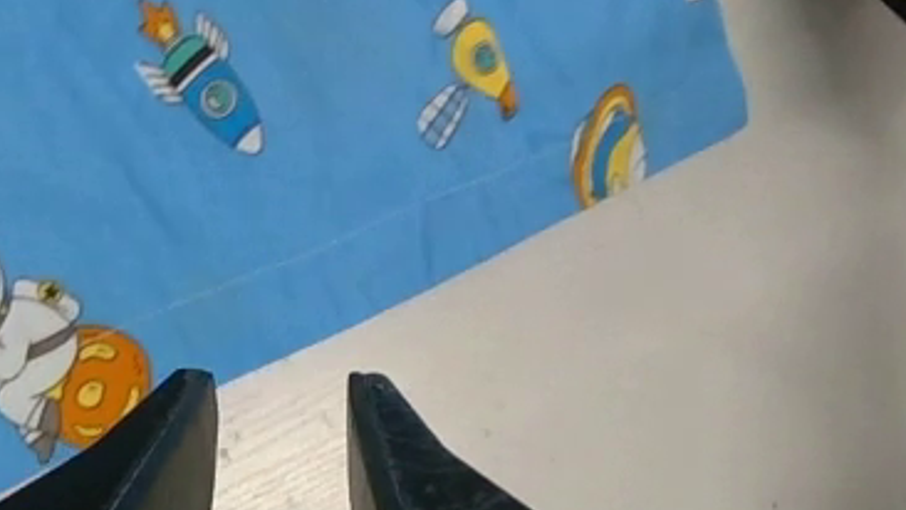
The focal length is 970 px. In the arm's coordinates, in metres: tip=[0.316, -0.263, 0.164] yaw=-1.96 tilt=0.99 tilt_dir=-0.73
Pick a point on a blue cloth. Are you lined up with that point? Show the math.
Blue cloth: at (40, 40)
Going straight down, the gripper lands at: (59, 346)
Gap right in the image ~ -0.007 m
Gap up in the image ~ 0.088 m
Image right, in the arm's axes = (cos(yaw), sin(yaw)) = (cos(-1.96), sin(-1.96)) = (-0.379, -0.925)
Image up, in the arm's axes = (-sin(yaw), cos(yaw)) = (0.925, -0.379)
Move = gap right * image right + gap up * image up = -0.007 * (-0.379, -0.925) + 0.088 * (0.925, -0.379) = (0.084, -0.027) m
Target = tip + move = (0.316, -0.263) + (0.084, -0.027) = (0.400, -0.290) m
Length of the move = sqrt(0.084**2 + (-0.027)**2) = 0.088 m
Lined up (within 0.02 m)? 0.088 >= 0.02, so no
